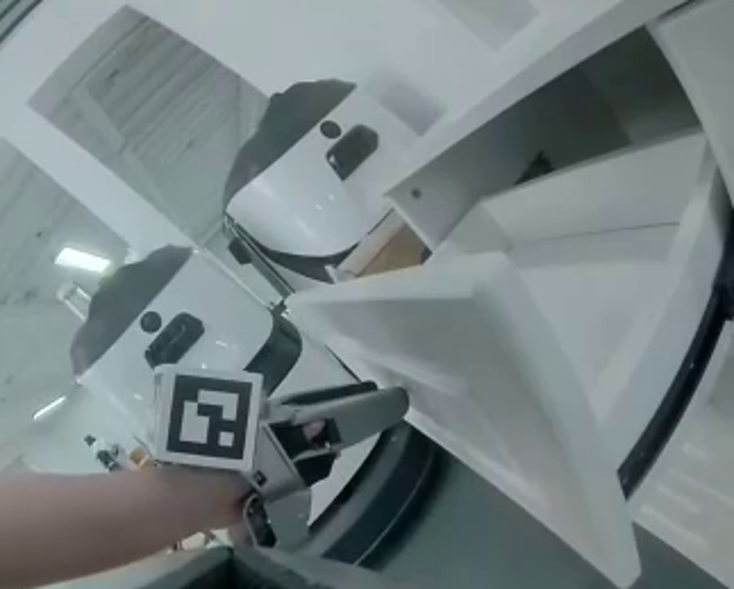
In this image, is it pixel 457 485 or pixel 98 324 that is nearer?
pixel 98 324

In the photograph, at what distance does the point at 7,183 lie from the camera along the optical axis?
4.834 ft

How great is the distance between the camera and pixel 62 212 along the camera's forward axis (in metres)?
2.231

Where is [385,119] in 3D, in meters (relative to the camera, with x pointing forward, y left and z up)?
(0.965, -0.068, 0.471)

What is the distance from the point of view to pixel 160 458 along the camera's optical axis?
0.165 meters

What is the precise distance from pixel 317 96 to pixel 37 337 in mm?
4408

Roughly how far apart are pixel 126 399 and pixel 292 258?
0.587 m

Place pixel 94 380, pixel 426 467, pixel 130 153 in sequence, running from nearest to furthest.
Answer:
pixel 94 380 < pixel 426 467 < pixel 130 153

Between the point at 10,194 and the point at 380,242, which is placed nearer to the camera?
the point at 380,242

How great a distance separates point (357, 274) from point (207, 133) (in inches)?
161.78

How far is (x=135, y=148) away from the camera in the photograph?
2638 mm

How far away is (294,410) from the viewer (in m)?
0.230

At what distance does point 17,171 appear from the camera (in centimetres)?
150.7

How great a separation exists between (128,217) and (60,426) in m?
5.281

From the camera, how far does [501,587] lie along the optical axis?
1.878 ft

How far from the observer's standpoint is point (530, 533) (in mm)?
645

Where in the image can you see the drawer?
[507, 317]

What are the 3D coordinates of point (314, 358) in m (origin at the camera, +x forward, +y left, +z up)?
(0.919, 0.135, -0.168)
